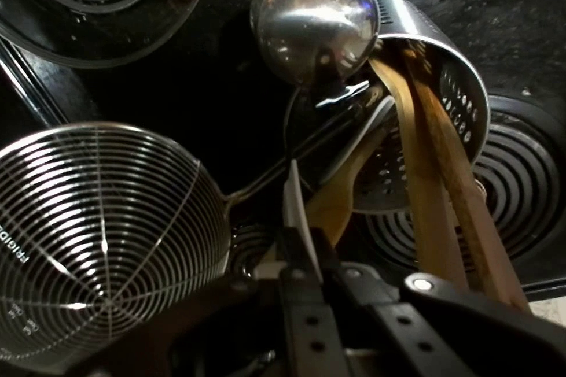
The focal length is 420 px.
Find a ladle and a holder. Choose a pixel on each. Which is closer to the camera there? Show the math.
Ladle: at (315, 40), depth ≈ 19.7 cm
Holder: at (476, 109), depth ≈ 24.7 cm
Comparison: 19.7 < 24.7
Closer to the camera: ladle
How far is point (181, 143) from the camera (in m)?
0.499
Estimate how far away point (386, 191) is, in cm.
30.5
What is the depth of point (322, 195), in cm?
27.2
